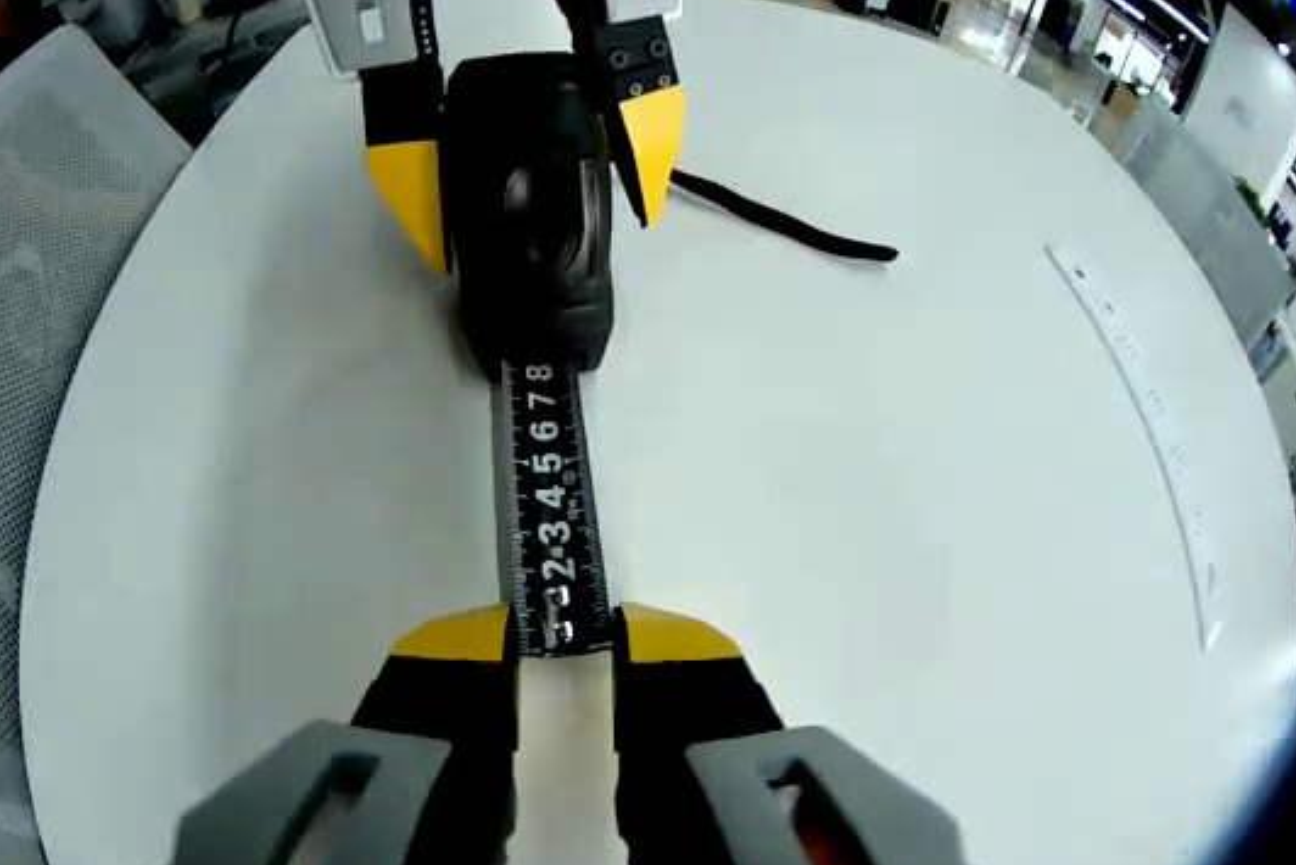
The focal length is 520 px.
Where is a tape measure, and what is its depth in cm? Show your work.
Position in the image: (542, 444)
Opposite edges: (505, 514), (592, 502)
Size in pixels = √((592 − 505)² + (514 − 502)²) = 88 px
Actual size ≈ 2.2 cm
Depth = focal length × actual size ÷ size in pixels = 520 × 2.2 ÷ 88 = 13.0 cm
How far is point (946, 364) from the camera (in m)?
0.179
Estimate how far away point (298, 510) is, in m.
0.141
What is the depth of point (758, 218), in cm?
21.8
